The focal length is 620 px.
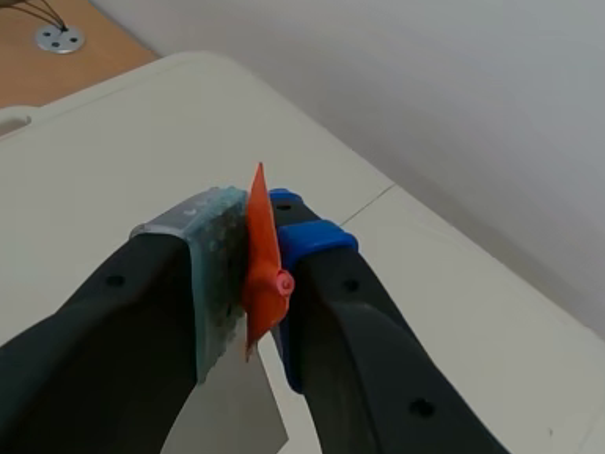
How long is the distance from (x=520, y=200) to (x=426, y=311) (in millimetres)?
233

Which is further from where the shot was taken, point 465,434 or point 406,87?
point 406,87

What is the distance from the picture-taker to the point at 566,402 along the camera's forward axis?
1.557ft

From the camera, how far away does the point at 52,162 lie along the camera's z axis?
52.7cm

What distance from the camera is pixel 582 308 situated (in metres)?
0.683

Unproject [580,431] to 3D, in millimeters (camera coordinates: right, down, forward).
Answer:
(209, 153, 462)

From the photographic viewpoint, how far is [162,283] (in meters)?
0.093

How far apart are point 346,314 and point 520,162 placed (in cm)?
60.5

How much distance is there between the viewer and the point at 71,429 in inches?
2.89

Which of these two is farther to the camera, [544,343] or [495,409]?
[544,343]

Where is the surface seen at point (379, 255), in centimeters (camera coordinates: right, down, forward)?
(6.6, 2.4, 53.3)

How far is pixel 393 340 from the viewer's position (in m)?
0.078

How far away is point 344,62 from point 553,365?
41.8 cm

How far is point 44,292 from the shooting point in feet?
1.475

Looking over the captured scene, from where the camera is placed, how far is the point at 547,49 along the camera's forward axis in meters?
0.560

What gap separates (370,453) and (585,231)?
2.080 feet

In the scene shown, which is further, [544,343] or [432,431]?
[544,343]

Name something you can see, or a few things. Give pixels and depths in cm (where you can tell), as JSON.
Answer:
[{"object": "counter", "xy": [115, 139], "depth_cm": 55.7}, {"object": "orange handle", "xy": [263, 280]}, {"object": "metal plate", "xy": [216, 445]}]
